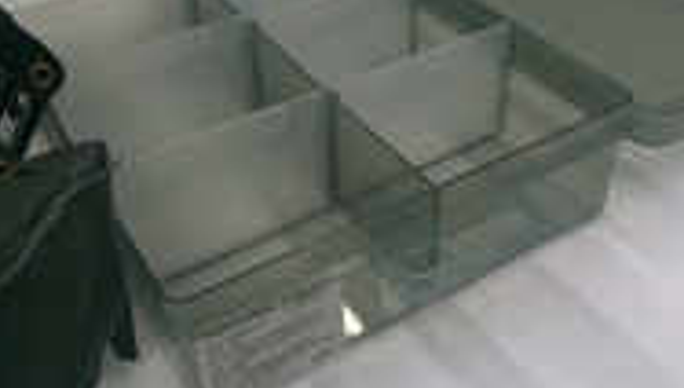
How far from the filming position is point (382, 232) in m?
0.174

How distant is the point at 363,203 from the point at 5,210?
146 millimetres

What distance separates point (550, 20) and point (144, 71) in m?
0.164

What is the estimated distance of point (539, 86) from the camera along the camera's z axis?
23.5cm

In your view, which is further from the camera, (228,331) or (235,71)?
(235,71)

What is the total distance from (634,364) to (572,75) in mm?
78

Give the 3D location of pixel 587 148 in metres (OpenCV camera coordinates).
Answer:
(0.062, -0.012, 0.198)

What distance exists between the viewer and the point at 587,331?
0.200m

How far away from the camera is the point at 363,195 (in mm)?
215

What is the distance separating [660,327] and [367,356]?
0.241 ft

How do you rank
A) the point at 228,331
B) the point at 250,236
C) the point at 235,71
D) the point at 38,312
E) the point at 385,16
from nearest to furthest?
1. the point at 38,312
2. the point at 228,331
3. the point at 250,236
4. the point at 235,71
5. the point at 385,16

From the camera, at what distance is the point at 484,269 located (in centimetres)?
19.6

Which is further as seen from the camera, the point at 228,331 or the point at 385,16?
the point at 385,16

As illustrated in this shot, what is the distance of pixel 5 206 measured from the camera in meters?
0.078

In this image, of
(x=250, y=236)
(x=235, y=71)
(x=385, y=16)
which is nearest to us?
(x=250, y=236)

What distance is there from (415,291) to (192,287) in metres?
0.064

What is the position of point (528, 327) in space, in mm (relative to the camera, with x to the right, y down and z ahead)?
(47, 33, 201)

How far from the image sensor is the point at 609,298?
20.7 cm

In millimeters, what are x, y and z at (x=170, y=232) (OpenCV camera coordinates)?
(-44, 10, 208)

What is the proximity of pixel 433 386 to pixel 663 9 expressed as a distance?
0.203 meters

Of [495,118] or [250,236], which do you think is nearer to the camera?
[250,236]

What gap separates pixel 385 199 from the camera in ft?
0.666

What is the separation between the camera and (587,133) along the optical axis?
0.195 metres
